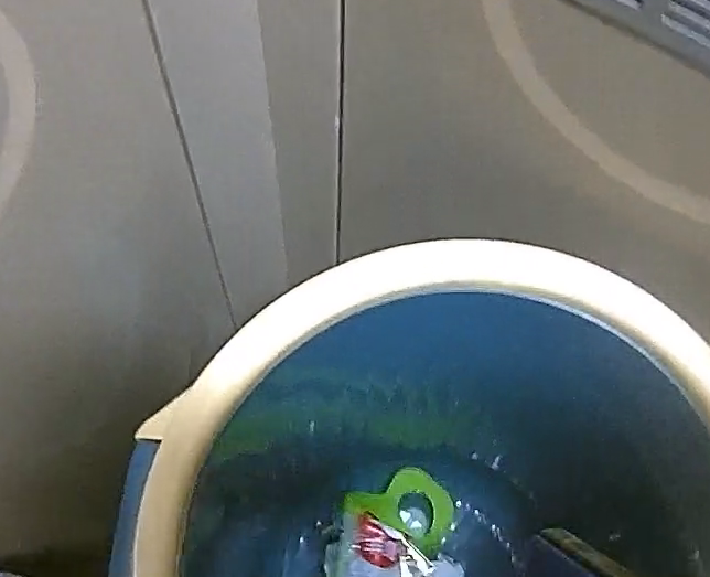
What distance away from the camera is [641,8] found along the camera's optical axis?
270 millimetres

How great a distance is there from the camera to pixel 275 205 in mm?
533

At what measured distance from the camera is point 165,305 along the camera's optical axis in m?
0.440

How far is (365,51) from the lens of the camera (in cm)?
37.2

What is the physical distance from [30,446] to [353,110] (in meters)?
0.231

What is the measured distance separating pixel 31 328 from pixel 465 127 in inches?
8.53

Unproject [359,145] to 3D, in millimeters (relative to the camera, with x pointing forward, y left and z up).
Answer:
(444, -3, 78)

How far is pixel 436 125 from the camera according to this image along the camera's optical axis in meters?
0.395

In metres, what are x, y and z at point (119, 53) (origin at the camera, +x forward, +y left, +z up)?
(0.291, 0.086, 0.089)

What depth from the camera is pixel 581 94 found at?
1.065ft

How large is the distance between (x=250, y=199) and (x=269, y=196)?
3.2 cm

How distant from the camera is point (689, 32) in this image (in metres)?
0.267

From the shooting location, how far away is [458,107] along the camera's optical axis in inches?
14.75

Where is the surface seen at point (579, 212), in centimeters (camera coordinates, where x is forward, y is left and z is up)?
(39.4, -11.1, 3.8)

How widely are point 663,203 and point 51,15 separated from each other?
0.874 ft

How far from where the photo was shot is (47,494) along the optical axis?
0.398 meters

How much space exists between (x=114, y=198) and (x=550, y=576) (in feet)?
0.863
